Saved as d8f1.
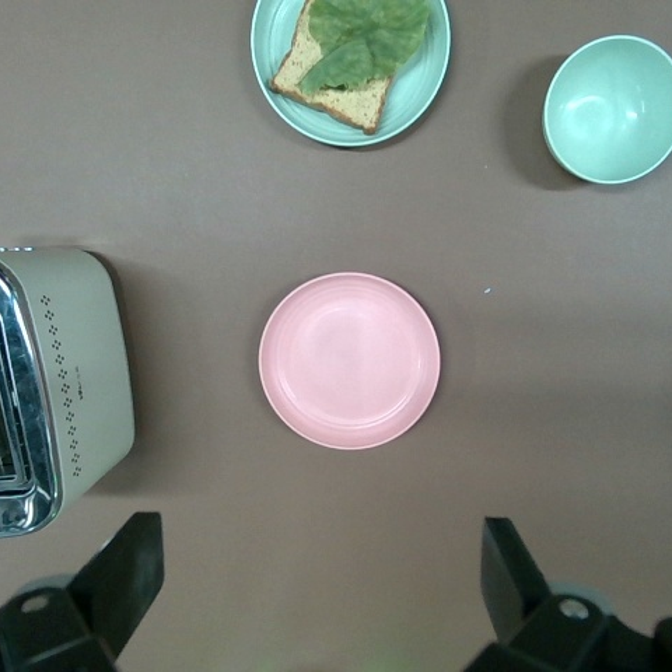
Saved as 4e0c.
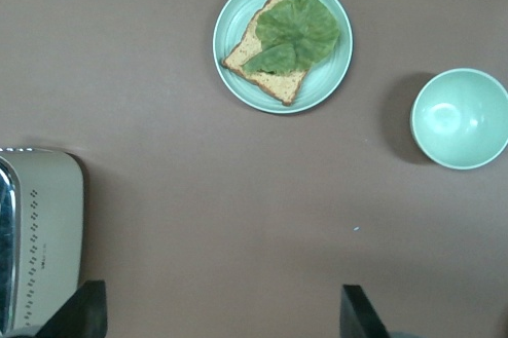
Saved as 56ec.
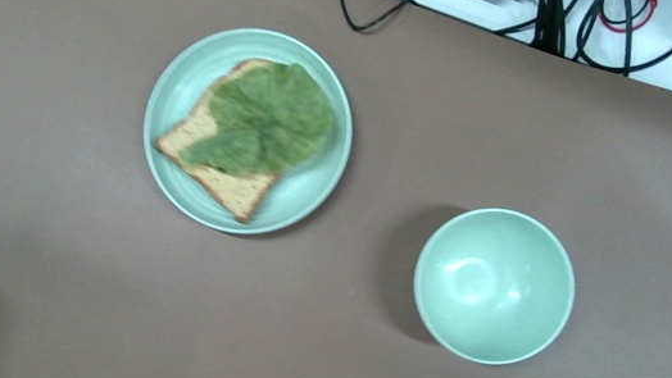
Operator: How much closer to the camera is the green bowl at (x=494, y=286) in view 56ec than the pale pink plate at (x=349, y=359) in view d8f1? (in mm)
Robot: 151 mm
